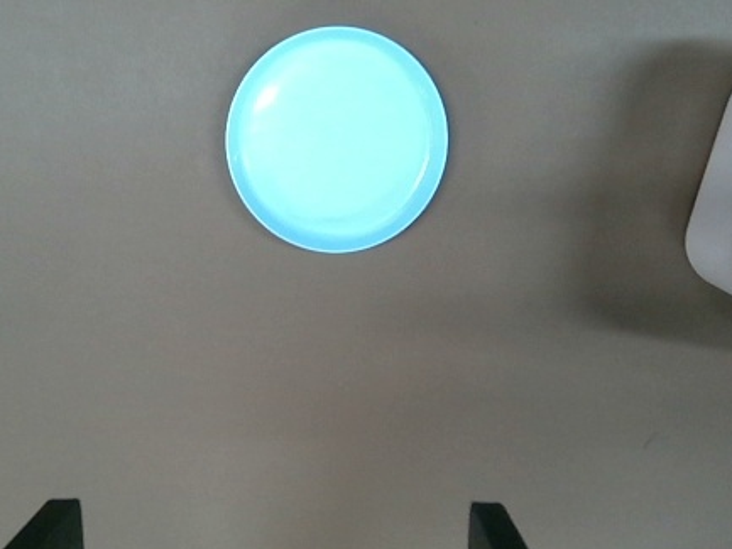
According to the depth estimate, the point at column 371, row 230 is 58 cm from the camera.
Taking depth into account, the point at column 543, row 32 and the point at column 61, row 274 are 47 cm apart.
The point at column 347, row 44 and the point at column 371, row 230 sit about 16 cm from each other.
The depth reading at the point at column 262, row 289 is 59 cm.
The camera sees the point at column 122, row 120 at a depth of 55 cm.
